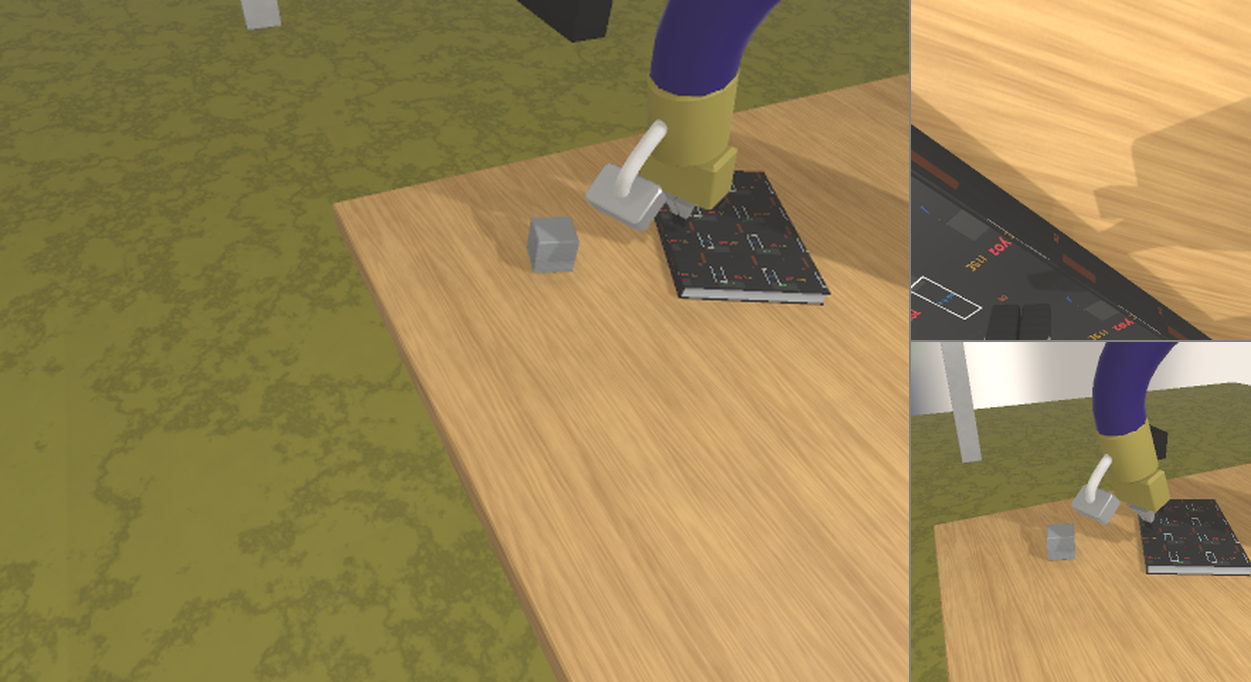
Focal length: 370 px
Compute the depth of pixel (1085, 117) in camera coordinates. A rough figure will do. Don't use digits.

four inches

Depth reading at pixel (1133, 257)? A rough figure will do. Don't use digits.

five inches

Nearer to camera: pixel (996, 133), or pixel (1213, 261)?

pixel (996, 133)

